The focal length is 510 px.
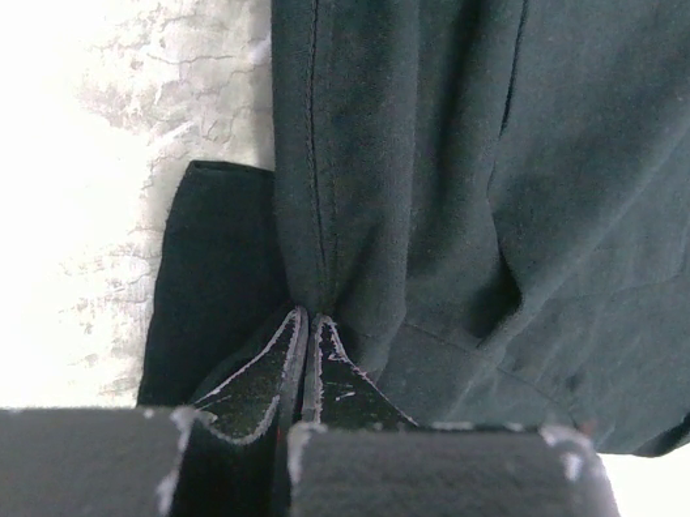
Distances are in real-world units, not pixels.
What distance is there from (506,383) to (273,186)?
149 millimetres

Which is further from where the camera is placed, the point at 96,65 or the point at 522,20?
the point at 522,20

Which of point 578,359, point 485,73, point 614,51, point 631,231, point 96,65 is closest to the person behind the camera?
point 96,65

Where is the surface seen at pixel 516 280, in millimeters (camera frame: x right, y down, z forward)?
(63, 8, 190)

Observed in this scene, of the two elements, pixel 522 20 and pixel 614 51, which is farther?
pixel 614 51

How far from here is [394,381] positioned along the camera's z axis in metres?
0.192

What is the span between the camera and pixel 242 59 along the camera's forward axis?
0.132 metres

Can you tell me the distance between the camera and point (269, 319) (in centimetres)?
16.2

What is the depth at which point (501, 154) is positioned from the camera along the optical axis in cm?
18.5

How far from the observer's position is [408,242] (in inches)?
6.43

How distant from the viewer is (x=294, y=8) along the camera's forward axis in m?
0.131

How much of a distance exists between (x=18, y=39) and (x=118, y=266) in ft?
0.190

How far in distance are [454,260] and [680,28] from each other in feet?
0.429

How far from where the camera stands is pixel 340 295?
158 millimetres

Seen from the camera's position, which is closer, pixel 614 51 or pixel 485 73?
pixel 485 73

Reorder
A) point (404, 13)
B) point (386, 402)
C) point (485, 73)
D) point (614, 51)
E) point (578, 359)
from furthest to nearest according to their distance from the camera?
point (578, 359) > point (614, 51) > point (485, 73) > point (404, 13) > point (386, 402)

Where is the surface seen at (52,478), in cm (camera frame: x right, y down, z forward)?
(-1.8, 1.4, 3.1)

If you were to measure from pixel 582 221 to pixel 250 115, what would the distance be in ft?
0.425

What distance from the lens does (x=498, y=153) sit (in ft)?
0.602

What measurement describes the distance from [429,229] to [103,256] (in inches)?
4.05

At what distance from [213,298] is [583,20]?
6.18 inches

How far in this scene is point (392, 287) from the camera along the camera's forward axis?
15.9cm

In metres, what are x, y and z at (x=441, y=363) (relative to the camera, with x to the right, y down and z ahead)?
(0.036, 0.040, 0.195)
